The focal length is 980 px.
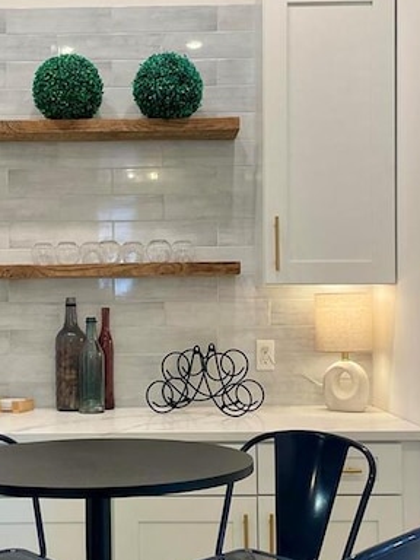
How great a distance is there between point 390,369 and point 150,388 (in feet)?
2.88

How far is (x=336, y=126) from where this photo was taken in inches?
137

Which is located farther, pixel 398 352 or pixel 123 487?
pixel 398 352

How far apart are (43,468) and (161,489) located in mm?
299

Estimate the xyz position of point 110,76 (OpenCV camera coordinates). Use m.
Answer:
(-0.38, -0.77, 3.71)

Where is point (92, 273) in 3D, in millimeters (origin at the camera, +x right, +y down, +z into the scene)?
(-426, -24, 3527)

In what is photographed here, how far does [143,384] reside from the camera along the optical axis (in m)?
3.72

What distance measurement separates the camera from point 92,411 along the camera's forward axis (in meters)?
3.48

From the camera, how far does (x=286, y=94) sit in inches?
136

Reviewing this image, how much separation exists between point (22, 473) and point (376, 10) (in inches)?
89.3

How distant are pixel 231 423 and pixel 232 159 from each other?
104 cm

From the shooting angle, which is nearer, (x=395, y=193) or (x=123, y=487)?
(x=123, y=487)

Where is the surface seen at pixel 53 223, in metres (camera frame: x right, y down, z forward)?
(-0.60, -0.21, 3.70)

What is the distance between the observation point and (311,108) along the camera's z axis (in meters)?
3.47

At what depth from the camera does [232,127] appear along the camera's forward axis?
3.54 metres

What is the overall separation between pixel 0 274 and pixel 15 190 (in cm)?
36

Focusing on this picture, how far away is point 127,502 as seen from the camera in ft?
10.1

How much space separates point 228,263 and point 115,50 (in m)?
0.92

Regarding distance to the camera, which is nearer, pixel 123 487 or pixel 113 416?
pixel 123 487

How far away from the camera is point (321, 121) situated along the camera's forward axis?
3.47 meters

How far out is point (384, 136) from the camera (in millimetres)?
3484
